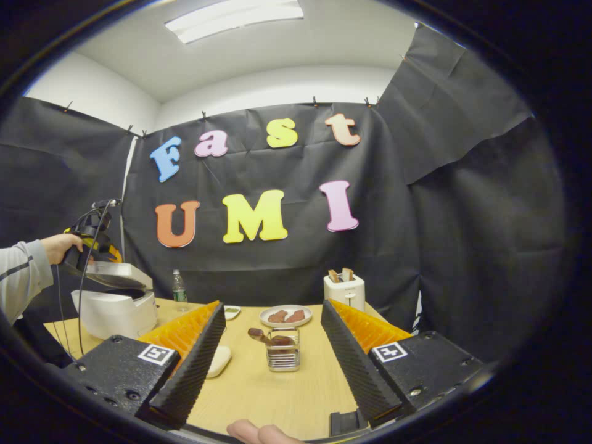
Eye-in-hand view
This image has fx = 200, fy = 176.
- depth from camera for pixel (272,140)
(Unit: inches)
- 45.2 in.
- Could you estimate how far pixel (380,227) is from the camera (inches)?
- 39.4 in.
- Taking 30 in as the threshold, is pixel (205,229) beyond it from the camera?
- Yes.
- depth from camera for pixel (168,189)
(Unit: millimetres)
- 1047 mm.
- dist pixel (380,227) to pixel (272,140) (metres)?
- 0.870 m.
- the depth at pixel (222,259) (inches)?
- 39.6 in.
